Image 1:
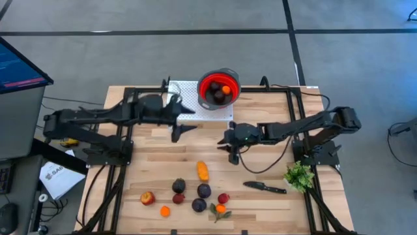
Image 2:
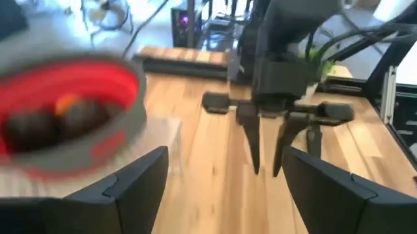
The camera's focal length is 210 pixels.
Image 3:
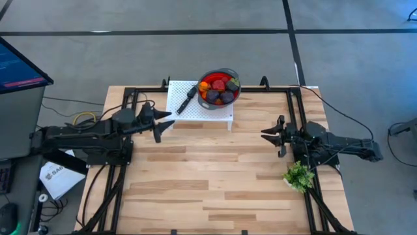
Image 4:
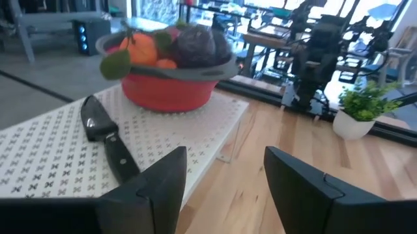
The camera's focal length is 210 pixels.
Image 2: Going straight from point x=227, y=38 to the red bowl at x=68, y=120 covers 2537 mm.
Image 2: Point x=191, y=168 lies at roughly 422 mm from the camera.
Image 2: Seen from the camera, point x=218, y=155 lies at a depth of 446 mm.
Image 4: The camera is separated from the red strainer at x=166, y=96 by 273 mm.
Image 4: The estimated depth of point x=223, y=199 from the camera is 361 mm.
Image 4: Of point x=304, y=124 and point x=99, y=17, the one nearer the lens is point x=304, y=124.
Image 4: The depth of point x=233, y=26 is 4136 mm.
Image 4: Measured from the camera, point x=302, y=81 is 643 mm away.
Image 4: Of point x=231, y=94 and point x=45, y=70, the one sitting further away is point x=45, y=70.
